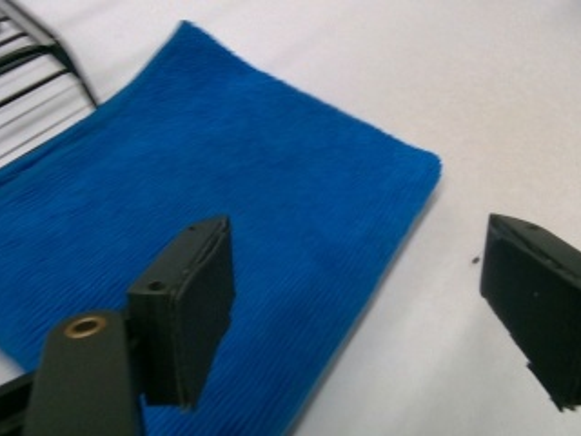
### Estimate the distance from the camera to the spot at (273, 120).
19 centimetres

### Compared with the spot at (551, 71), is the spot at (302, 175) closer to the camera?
yes

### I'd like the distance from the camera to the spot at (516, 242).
9 centimetres

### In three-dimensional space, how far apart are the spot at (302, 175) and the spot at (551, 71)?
17 centimetres

